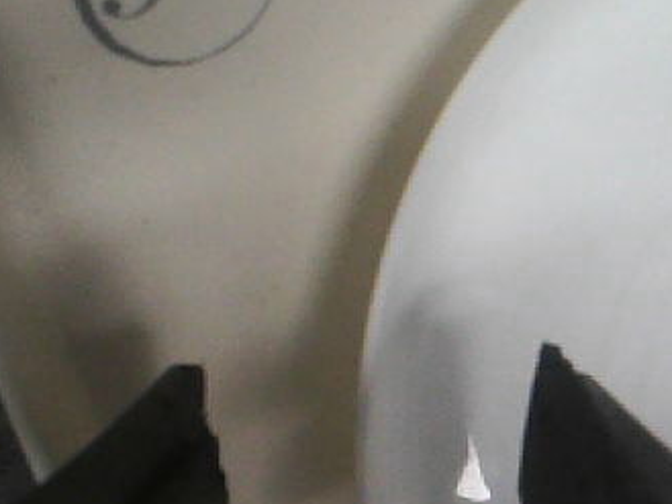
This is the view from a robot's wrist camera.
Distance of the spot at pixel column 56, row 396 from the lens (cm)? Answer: 13.6 centimetres
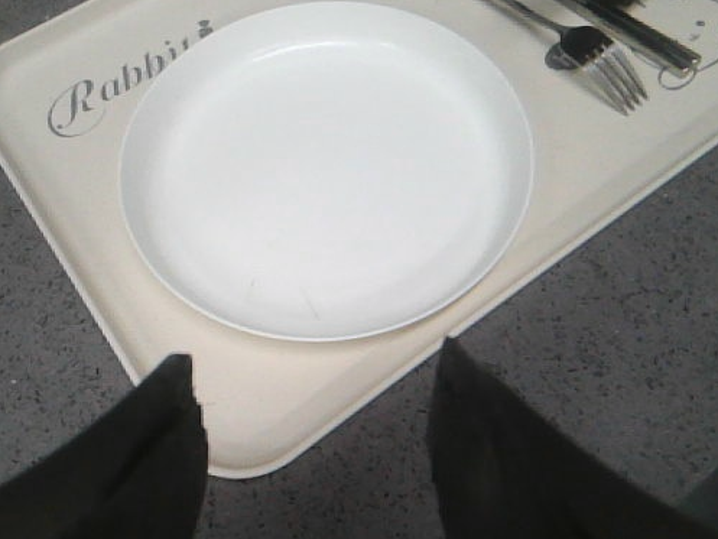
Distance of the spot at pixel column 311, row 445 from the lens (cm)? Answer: 26.5 centimetres
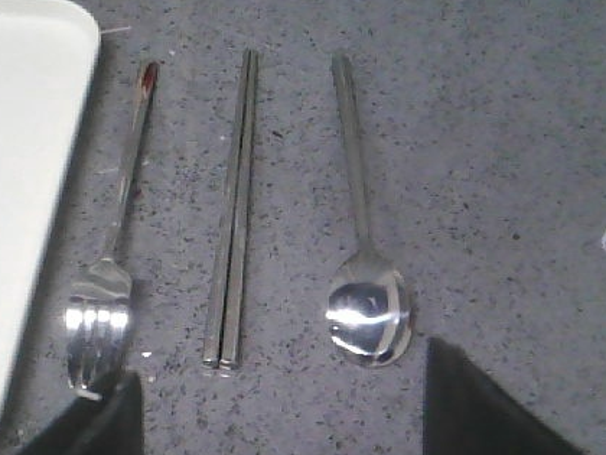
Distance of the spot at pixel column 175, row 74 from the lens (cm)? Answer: 37.8 centimetres
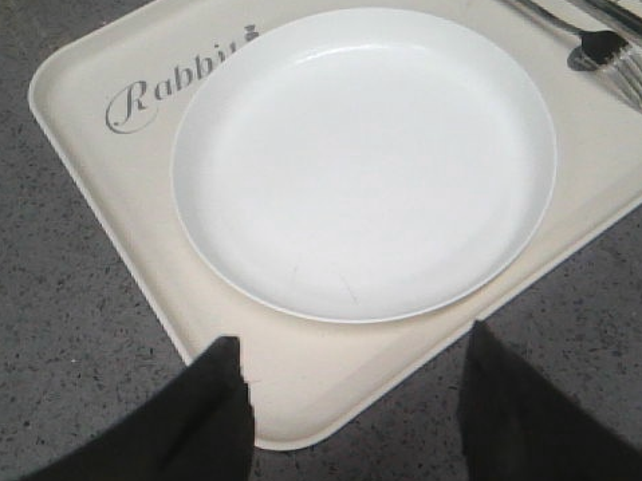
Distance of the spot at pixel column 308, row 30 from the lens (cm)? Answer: 36.1 centimetres
